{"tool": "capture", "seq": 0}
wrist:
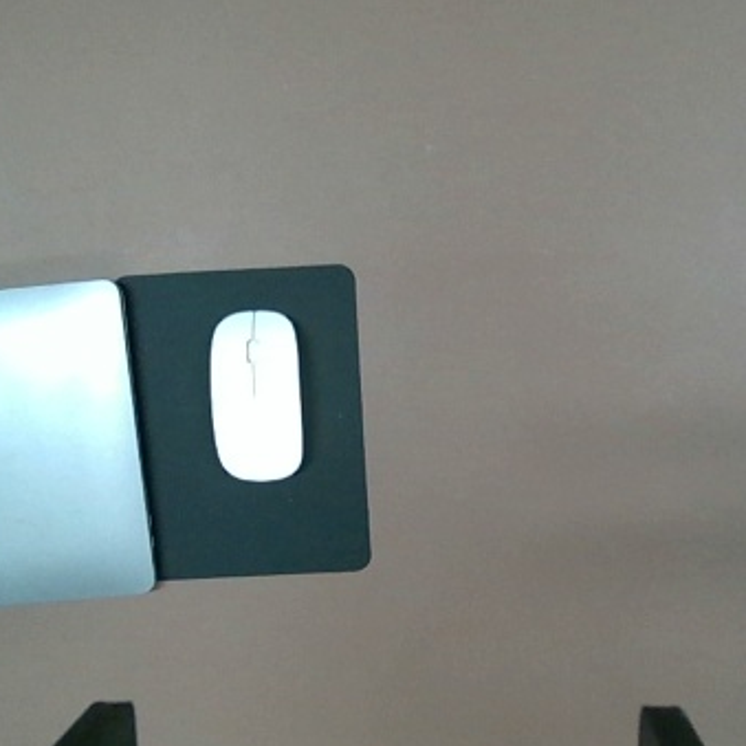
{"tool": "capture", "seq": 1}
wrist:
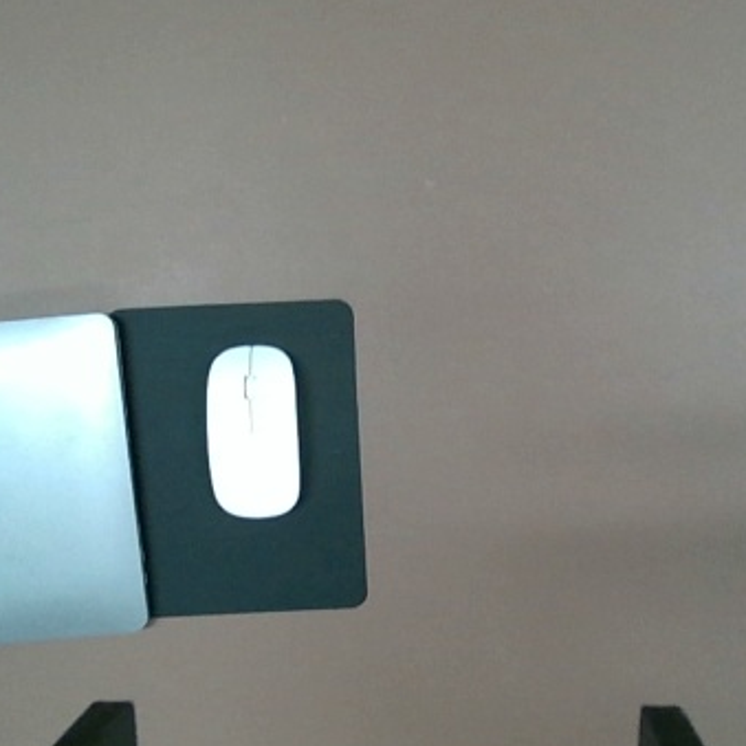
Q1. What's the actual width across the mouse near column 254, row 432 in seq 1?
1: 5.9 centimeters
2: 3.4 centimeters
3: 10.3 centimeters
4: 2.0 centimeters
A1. 1: 5.9 centimeters

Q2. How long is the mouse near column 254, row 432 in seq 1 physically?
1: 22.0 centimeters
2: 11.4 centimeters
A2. 2: 11.4 centimeters

